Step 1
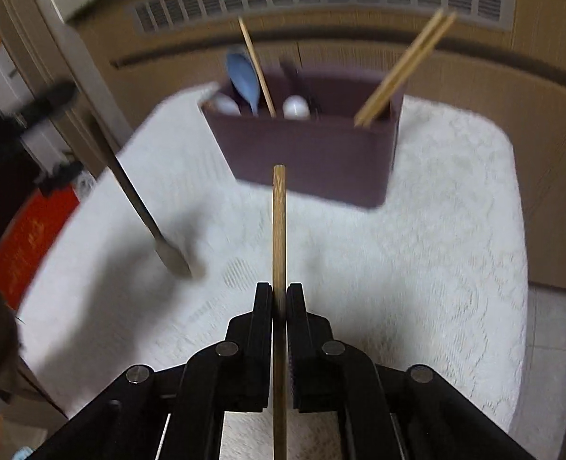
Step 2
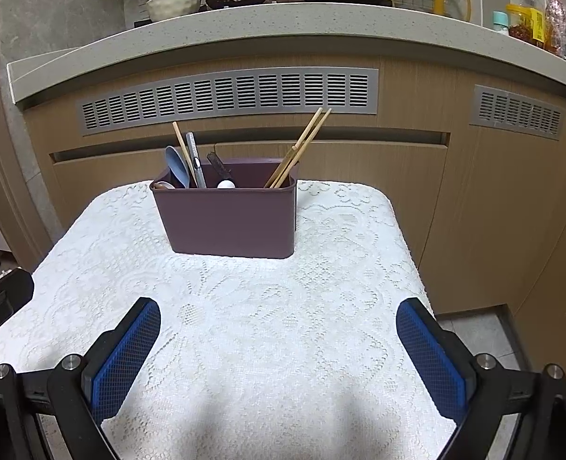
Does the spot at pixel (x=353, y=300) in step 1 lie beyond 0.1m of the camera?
yep
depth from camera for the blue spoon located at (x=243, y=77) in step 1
0.291m
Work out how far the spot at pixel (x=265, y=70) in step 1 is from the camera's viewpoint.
0.286m
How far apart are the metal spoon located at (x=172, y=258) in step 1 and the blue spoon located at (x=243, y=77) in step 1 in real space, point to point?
0.214m
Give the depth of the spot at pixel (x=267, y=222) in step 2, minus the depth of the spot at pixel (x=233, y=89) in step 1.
0.058m
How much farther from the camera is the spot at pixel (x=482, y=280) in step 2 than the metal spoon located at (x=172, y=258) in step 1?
0.382m
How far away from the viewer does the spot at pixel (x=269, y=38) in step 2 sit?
0.393m
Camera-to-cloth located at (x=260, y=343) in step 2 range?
0.282m
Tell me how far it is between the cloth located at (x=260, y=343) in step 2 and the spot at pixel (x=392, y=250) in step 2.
0.223m
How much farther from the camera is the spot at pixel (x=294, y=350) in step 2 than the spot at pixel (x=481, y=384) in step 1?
0.105m
